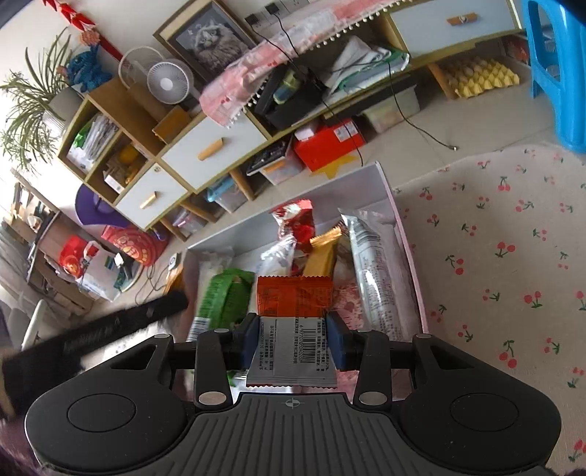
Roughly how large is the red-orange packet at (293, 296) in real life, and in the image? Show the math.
True span ≈ 3.7 cm
Opposite edges: (256, 296), (331, 296)
Span in pixels = 331 - 256 = 75 px
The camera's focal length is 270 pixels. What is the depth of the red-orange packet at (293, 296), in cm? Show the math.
Distance = focal length * true span / span in pixels = 270 * 3.7 / 75 = 13.3 cm
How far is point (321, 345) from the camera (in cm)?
12.2
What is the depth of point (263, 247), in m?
0.31
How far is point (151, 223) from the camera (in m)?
1.14
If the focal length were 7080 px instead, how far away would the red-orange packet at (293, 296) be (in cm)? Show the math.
Distance = focal length * true span / span in pixels = 7080 * 3.7 / 75 = 349.3 cm
